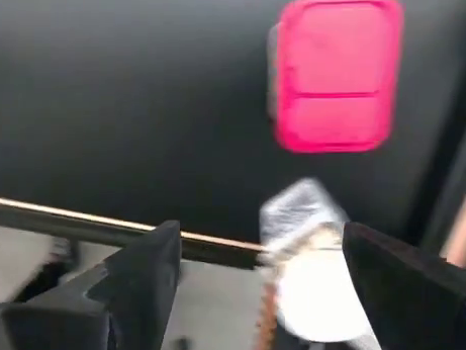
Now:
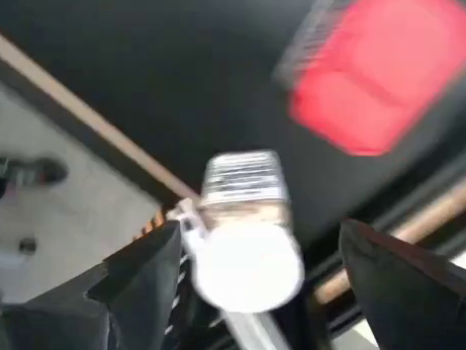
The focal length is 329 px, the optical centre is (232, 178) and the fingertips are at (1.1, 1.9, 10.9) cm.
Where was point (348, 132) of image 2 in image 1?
[341, 140]
